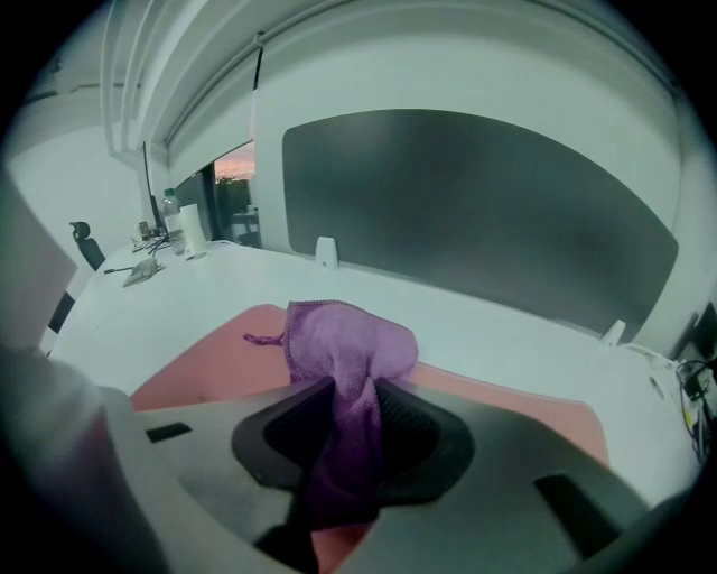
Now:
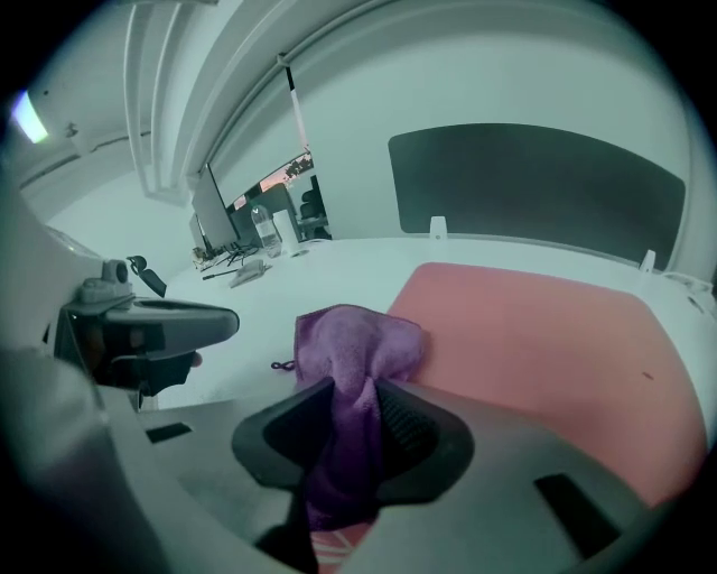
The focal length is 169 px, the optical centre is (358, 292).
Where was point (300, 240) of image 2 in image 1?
[210, 239]
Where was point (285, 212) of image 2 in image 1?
[193, 207]
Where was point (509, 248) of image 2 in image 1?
[409, 297]
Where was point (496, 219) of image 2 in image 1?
[401, 252]
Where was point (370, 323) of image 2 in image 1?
moved
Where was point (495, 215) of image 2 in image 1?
[399, 247]
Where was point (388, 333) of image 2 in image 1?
moved
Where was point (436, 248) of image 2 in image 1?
[309, 280]
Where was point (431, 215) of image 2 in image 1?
[320, 235]
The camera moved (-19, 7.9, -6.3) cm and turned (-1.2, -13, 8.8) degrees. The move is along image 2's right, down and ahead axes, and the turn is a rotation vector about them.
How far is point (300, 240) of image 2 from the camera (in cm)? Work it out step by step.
Same point in image 1: (210, 239)
Lens distortion: too large to triangulate
Depth by eye ≈ 65.2 cm
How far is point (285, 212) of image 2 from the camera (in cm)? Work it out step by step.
Same point in image 1: (193, 207)
Lens distortion: too large to triangulate
Depth by eye ≈ 52.4 cm
